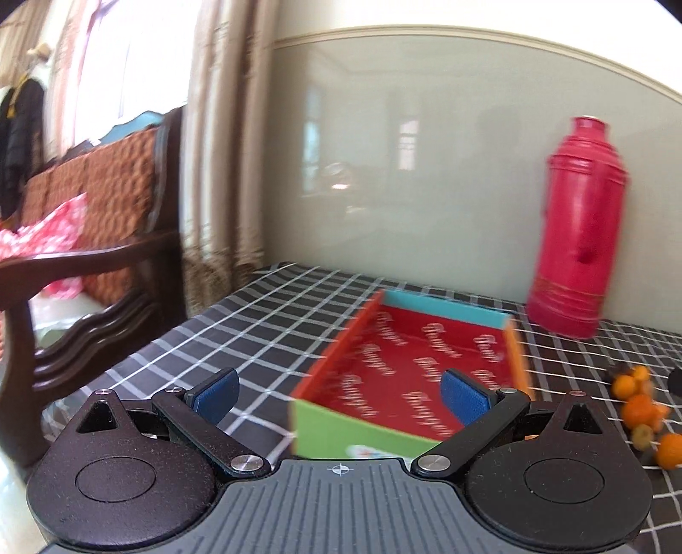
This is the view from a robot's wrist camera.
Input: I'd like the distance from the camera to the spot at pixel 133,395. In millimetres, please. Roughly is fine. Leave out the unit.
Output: 242
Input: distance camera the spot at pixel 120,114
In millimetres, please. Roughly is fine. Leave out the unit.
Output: 922
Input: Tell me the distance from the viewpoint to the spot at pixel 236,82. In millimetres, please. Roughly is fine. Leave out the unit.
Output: 507
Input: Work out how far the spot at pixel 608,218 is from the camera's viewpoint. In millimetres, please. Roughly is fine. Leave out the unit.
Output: 333
